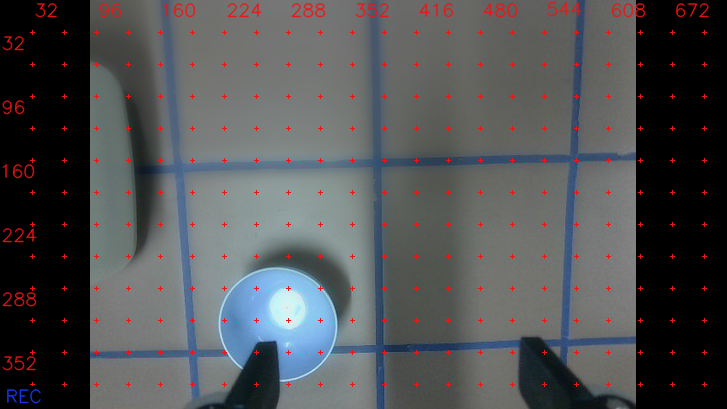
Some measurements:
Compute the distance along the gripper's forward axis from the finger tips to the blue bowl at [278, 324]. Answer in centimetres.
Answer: Around 32.5 centimetres
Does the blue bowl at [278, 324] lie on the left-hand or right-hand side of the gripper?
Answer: Left
